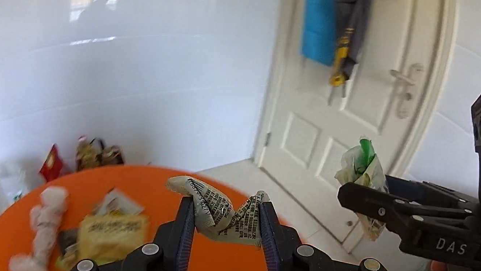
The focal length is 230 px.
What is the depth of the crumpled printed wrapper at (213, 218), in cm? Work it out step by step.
Actual size: about 2.7 cm
Endpoints: (209, 239), (219, 190)
Size in pixels = sqrt((219 - 209)^2 + (239 - 190)^2) = 50 px
Distance from the camera = focal length * actual size / size in pixels = 230 * 2.7 / 50 = 12.4 cm
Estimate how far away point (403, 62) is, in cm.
74.4
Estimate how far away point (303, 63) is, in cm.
127.4
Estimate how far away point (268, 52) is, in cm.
125.0
